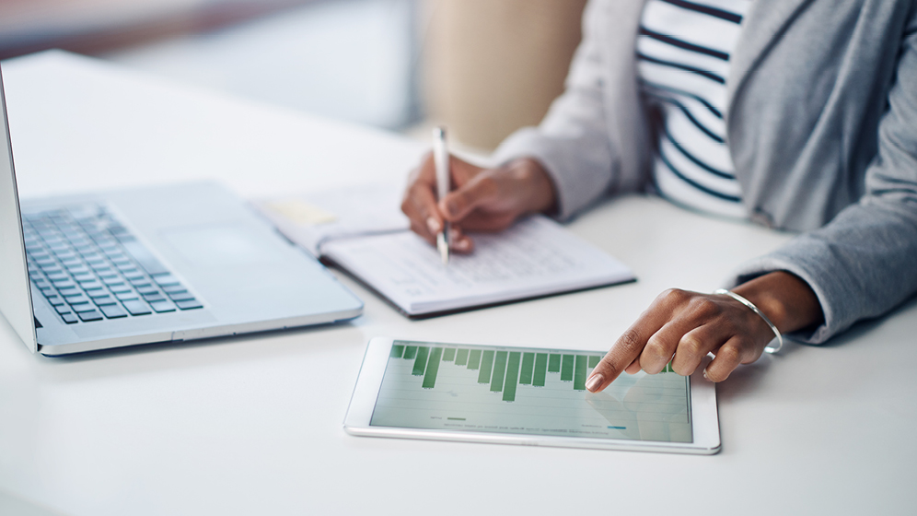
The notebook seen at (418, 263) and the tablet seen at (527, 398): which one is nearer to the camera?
Pretty sure it's the tablet.

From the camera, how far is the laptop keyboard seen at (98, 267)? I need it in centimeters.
Looks like 77.3 centimeters.

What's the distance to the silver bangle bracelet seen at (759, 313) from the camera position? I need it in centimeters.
The depth is 70.9 centimeters.

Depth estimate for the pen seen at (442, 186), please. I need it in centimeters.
Depth: 85.4 centimeters.

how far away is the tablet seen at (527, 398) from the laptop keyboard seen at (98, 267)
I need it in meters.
It comes to 0.293 meters.

